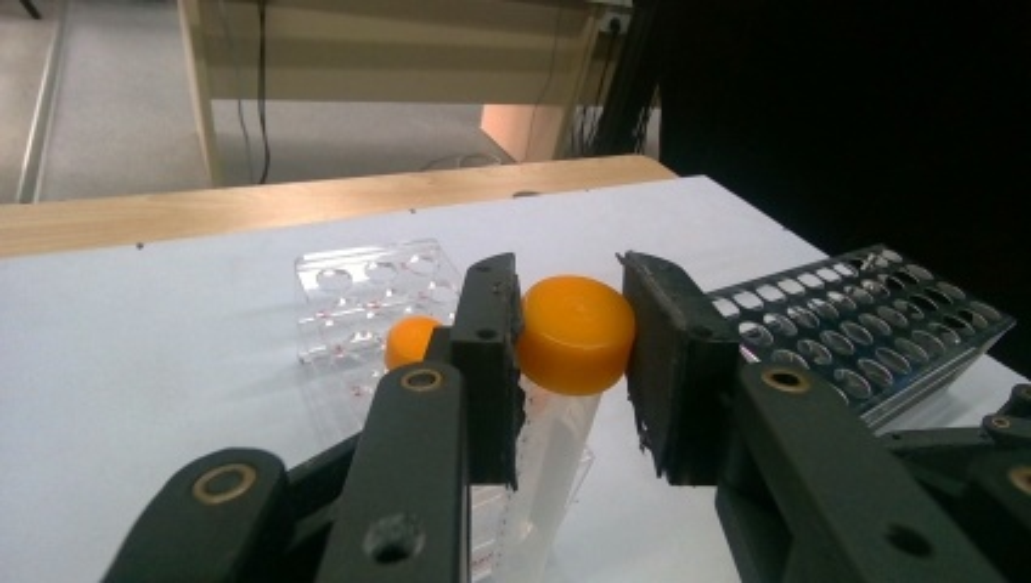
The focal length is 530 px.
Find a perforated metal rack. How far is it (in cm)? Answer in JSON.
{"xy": [857, 317], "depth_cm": 32.7}
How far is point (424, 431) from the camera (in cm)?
6.1
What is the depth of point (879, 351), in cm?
30.2
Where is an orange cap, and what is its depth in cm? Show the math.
Pixel: (577, 314)
Edge pixels: (527, 330), (631, 342)
Size in pixels = √((631 − 527)² + (342 − 330)²) = 105 px
Real size ≈ 1.9 cm
Depth = focal length × real size ÷ size in pixels = 530 × 1.9 ÷ 105 = 9.6 cm
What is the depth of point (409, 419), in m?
0.06
